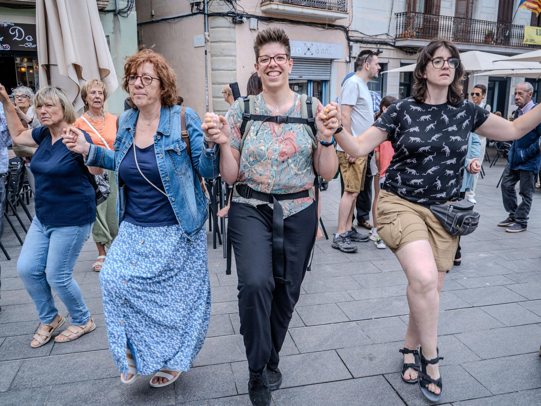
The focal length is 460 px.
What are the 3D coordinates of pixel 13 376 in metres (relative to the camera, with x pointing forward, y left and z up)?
(3.03, 1.67, -1.12)

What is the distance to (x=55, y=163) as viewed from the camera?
3.36 m

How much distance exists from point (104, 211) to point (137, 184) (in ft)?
8.44

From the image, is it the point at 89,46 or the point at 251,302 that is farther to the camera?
the point at 89,46

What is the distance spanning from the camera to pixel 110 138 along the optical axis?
466cm

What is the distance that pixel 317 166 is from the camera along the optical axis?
8.96 feet

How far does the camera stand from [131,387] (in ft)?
9.50

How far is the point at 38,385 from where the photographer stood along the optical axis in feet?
9.60

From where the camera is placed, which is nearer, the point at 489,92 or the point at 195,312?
the point at 195,312

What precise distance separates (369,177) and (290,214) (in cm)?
402

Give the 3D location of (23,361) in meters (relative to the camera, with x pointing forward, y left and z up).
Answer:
(3.22, 1.70, -1.09)

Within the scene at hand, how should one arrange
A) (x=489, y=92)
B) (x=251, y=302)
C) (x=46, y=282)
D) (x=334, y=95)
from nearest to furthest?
1. (x=251, y=302)
2. (x=46, y=282)
3. (x=334, y=95)
4. (x=489, y=92)

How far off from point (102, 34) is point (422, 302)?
16.1ft

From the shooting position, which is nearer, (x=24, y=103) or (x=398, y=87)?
(x=24, y=103)

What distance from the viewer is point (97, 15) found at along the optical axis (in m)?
5.70

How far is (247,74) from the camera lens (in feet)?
49.2

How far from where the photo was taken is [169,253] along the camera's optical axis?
8.91 feet

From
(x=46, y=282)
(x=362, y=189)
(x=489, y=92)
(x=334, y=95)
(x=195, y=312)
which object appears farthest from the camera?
(x=489, y=92)

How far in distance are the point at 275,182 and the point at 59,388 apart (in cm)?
186

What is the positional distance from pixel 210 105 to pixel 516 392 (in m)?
13.3

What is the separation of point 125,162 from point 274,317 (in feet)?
4.23

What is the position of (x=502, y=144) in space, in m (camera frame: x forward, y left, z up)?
(12.65, -6.45, 1.64)

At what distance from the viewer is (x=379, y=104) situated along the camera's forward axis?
6.80m
